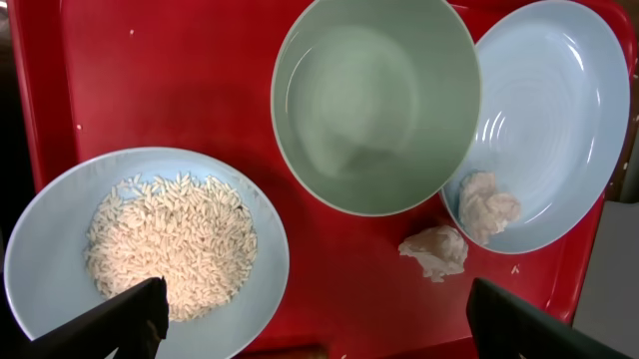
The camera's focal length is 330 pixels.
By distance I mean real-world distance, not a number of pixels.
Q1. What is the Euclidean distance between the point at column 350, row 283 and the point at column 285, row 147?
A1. 13 cm

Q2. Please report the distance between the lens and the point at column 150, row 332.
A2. 9 cm

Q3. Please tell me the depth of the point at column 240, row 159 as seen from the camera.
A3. 19 cm

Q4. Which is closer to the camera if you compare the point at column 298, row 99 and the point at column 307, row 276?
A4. The point at column 298, row 99

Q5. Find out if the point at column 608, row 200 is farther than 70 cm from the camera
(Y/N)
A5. N

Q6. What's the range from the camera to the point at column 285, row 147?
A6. 16 cm

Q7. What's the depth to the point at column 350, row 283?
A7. 24 cm

